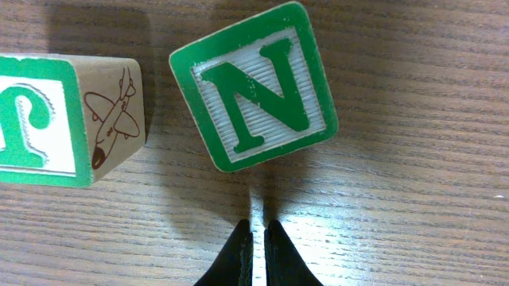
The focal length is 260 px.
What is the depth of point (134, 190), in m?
0.098
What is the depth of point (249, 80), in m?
0.054
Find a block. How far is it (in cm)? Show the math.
Pixel: (73, 116)
Endpoints: (72, 56), (72, 186)
Size in the image = 186 - 56 = 130 px
Actual size ≈ 3.1 cm
Depth = focal length · actual size / size in the image = 260 · 3.1 / 130 = 6.2 cm
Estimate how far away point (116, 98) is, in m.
0.070
